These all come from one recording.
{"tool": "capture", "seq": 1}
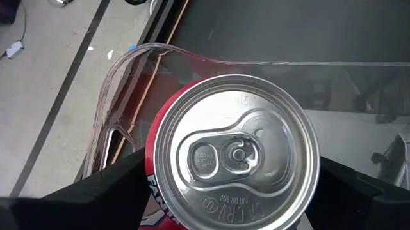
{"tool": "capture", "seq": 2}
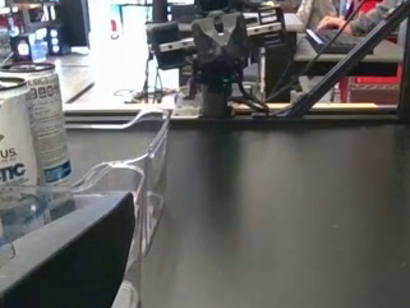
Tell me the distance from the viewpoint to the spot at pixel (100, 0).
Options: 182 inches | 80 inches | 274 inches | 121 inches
182 inches
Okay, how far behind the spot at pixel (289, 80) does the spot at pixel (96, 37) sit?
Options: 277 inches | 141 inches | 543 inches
141 inches
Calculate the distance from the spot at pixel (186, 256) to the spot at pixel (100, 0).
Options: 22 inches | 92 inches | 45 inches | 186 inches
186 inches
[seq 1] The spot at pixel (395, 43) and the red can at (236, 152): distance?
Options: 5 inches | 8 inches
8 inches
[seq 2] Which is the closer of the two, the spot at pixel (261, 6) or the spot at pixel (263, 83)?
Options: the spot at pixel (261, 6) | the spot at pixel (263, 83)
the spot at pixel (261, 6)
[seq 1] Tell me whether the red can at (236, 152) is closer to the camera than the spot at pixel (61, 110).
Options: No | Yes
Yes
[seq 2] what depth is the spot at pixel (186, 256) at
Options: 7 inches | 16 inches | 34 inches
16 inches
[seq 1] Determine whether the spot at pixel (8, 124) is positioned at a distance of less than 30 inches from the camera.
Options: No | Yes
No
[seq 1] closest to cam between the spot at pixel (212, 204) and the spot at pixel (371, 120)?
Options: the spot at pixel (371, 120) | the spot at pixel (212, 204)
the spot at pixel (212, 204)
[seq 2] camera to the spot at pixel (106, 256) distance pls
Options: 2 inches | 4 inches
4 inches
